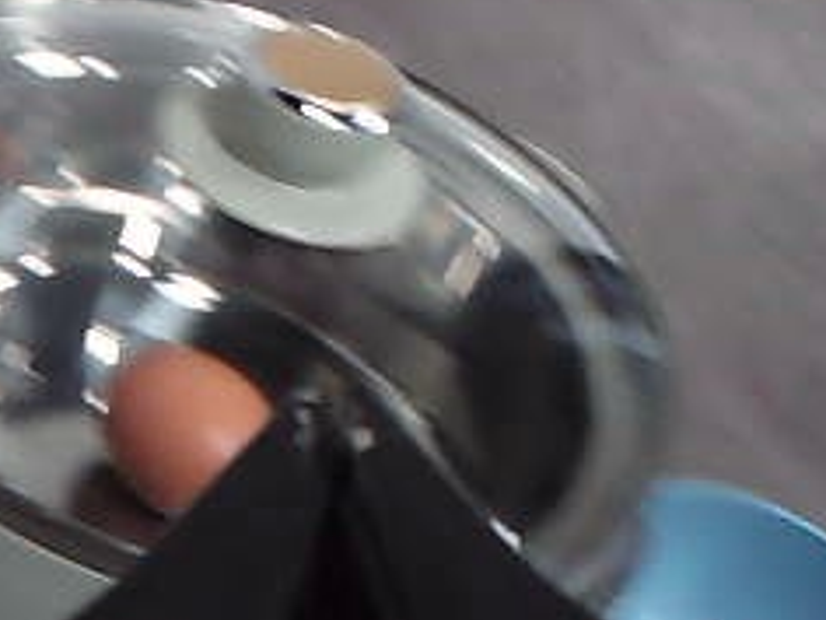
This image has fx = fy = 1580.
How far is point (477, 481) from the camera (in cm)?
46.5
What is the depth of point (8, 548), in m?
0.316
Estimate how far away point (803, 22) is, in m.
1.049
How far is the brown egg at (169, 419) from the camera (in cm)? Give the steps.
Actual span ≈ 4.1 cm
Edges: (123, 470), (223, 362)
Span in the image = √((223 - 123)² + (470 - 362)²) = 147 px
Distance from the camera = focal length × actual span / span in the image = 1580 × 4.1 / 147 = 44.1 cm
